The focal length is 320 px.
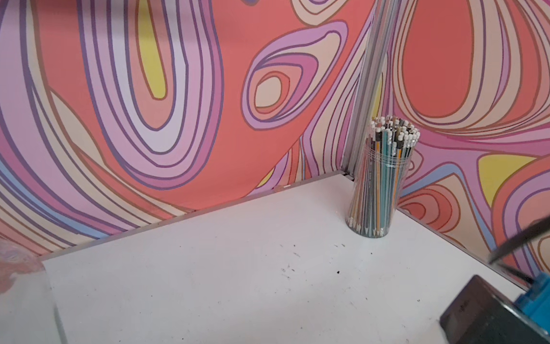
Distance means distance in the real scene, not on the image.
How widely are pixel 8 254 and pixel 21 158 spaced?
318mm

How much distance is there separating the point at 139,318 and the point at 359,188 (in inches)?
14.42

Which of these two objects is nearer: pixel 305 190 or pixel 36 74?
pixel 36 74

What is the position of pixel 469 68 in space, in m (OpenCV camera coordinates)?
(0.364, -0.181, 0.568)

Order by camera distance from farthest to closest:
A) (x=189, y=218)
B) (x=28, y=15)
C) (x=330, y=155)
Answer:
(x=330, y=155) → (x=189, y=218) → (x=28, y=15)

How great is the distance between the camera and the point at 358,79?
74.6cm

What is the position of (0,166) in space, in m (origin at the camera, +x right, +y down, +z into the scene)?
(-0.313, -0.002, 0.434)

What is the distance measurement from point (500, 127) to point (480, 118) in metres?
0.04

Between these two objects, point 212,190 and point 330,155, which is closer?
point 212,190

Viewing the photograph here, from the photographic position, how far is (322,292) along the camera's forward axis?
0.44m

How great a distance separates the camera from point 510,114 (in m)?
0.52

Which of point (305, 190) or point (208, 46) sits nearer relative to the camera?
point (208, 46)

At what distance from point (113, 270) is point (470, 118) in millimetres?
631

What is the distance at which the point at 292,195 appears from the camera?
2.149 ft

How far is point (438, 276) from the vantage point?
481 mm

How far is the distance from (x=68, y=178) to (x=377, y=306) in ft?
1.47

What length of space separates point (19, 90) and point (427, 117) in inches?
25.49

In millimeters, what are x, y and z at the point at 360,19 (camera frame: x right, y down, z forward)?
(186, -298, 683)

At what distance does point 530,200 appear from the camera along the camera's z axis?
50.9cm

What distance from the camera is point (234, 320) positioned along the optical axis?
39.0cm

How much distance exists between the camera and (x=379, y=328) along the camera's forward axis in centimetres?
38.7

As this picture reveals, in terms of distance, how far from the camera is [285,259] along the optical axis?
0.49 metres

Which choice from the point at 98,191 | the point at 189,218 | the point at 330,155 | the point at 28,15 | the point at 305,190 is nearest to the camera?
the point at 28,15
